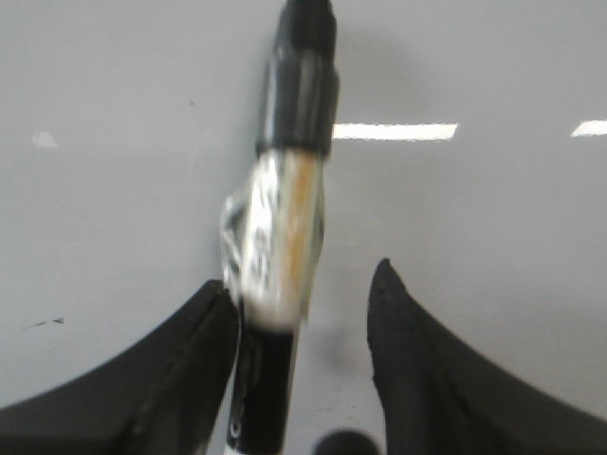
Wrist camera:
The distance from the camera to point [280, 184] is 11.6cm.
As the crow flies, point [37, 283] to point [22, 282] is 0.4cm.
Seen from the camera, point [131, 331] lies at a depth of 14.2cm.
The distance from point [131, 331] to point [27, 229] is 4.2cm.
The photo places point [37, 283] at a depth of 13.8cm.
